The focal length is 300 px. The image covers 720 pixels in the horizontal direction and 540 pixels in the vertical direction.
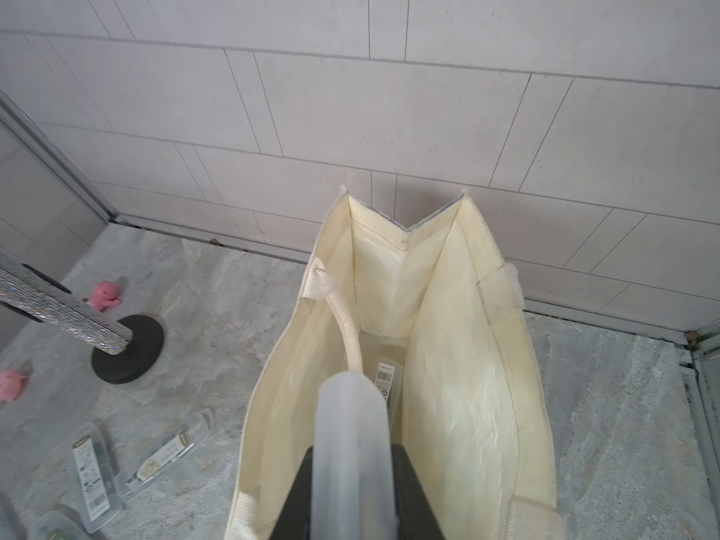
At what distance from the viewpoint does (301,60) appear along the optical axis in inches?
13.66

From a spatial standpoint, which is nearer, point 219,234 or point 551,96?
point 551,96

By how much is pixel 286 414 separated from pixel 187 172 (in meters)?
0.481

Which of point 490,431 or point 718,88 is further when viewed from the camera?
point 718,88

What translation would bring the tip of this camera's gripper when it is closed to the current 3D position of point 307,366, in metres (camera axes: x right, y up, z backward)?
(-0.046, -0.023, -0.167)

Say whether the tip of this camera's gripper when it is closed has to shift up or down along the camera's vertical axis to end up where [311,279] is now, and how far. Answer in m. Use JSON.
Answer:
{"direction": "up", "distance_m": 0.047}

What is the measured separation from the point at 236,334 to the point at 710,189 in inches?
26.00

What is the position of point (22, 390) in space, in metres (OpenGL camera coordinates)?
(-0.573, -0.190, -0.500)

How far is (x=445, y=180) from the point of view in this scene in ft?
1.357

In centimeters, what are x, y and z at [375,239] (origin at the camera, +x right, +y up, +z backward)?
(1.5, 2.7, -30.3)

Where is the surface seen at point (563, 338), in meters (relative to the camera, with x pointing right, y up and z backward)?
(0.332, -0.106, -0.490)

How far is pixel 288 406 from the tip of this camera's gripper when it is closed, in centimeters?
15.6

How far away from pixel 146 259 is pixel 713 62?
2.773ft

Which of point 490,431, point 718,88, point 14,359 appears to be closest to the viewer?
point 490,431

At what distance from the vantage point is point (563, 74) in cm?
29.3

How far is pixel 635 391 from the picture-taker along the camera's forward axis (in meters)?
0.441

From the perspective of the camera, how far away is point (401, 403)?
16.76 inches

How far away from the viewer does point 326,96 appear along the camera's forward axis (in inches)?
14.55

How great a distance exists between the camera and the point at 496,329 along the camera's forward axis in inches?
9.77

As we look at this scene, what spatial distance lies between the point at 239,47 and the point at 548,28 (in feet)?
1.037

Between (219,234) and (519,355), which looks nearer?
(519,355)

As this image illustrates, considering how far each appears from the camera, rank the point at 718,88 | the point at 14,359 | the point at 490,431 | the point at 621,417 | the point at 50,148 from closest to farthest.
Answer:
the point at 490,431
the point at 718,88
the point at 621,417
the point at 14,359
the point at 50,148

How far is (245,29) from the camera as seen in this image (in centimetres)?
34.0

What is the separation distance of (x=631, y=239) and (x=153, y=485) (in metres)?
0.728

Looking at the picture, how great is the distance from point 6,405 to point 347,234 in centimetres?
65.4

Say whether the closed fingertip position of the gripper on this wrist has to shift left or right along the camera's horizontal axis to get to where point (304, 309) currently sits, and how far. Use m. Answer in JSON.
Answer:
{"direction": "left", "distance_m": 0.044}

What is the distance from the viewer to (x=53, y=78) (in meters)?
0.466
